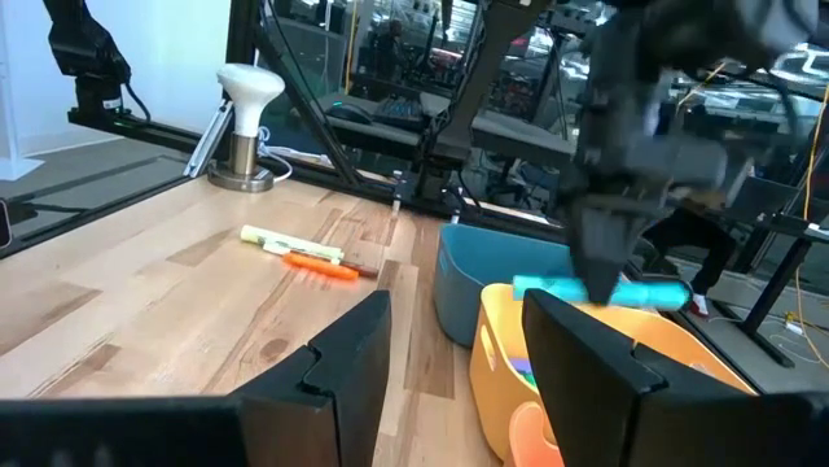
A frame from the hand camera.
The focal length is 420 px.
The end effector points straight at the adjoining yellow bin at pixel [501, 389] after shifting 4.7 cm to the right and 14.2 cm down.
The distance from the camera to the orange marker at pixel [320, 266] is 47.4 cm.
For the fingertips to be even with the teal bin at pixel [485, 254], the arm must advance 37.3 cm.
To line the gripper up with the orange marker at pixel [320, 266], it needs to move 12.0 cm to the left.
Centering the tool tip on the teal bin at pixel [485, 254] calls for a sideways translation of 7.1 cm to the right.
